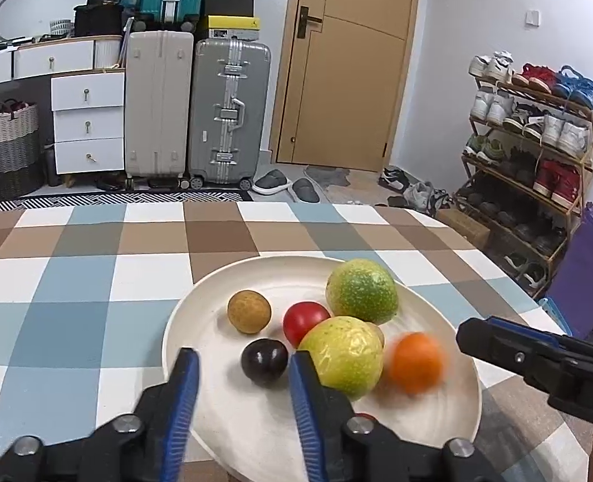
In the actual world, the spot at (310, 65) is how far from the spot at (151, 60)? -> about 1.25m
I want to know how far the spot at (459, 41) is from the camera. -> about 2.04m
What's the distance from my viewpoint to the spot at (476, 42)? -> about 1.90m
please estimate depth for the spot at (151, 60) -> about 1.43m
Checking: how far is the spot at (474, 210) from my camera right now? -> about 1.78m
